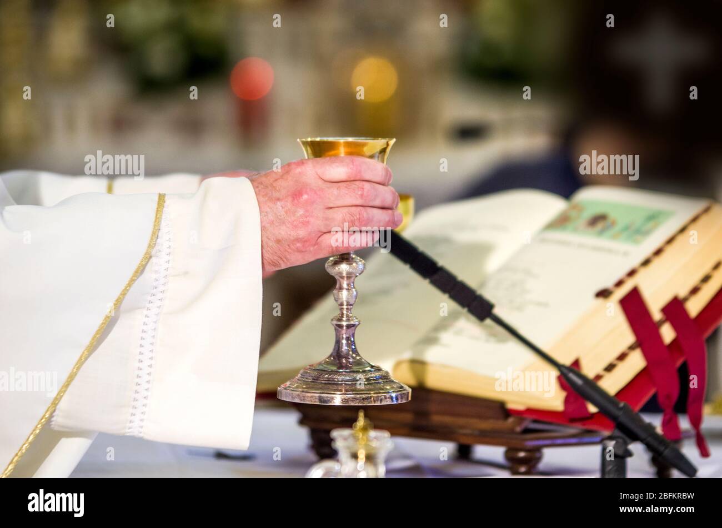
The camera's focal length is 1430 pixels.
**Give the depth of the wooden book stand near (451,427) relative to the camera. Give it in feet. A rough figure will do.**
5 feet

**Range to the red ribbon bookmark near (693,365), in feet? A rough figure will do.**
5 feet

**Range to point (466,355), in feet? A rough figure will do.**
5 feet

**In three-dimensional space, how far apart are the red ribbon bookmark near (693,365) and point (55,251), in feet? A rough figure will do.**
2 feet

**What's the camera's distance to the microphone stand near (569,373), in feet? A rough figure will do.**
4 feet

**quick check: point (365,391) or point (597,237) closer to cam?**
point (365,391)

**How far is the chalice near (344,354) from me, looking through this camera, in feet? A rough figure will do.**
4 feet

